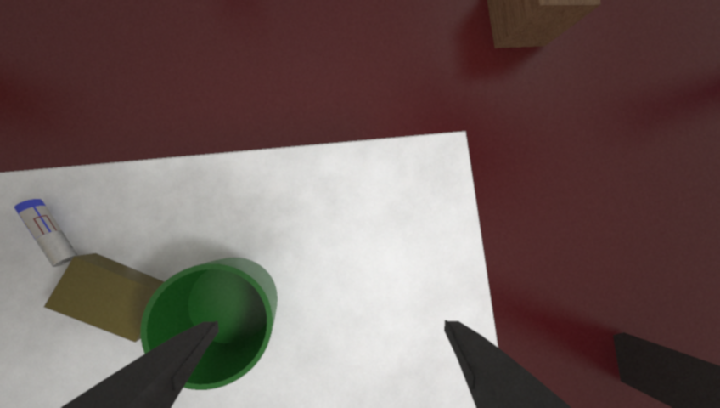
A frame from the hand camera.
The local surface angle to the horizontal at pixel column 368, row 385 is 0°.
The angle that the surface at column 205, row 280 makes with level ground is 1°.
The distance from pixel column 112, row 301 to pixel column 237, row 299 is 115mm.
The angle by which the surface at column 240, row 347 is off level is 87°.
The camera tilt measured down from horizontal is 80°.
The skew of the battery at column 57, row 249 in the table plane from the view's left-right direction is 58°.
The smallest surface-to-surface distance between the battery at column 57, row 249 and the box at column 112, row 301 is 10mm.
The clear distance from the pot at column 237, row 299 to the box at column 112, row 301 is 12mm.
